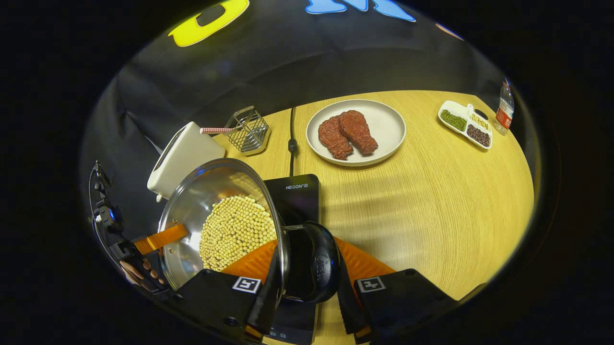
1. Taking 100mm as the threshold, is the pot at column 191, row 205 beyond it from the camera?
yes
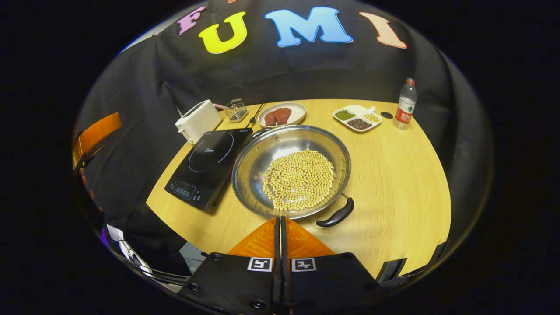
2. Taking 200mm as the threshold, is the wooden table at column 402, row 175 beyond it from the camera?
yes
